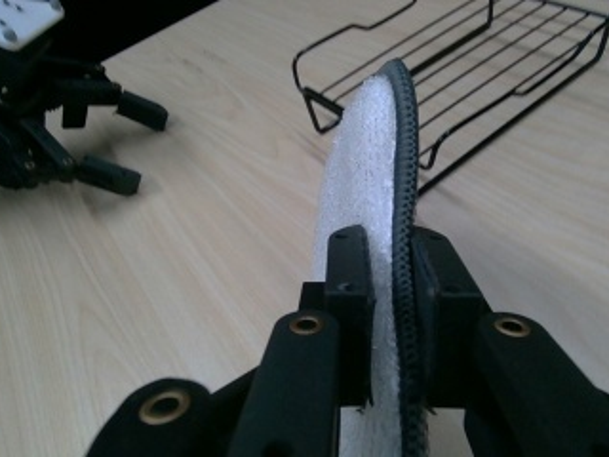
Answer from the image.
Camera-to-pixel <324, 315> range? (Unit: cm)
7.2 cm
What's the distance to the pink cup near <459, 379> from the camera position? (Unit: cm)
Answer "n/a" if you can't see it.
n/a
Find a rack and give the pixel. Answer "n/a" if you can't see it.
<472, 65>
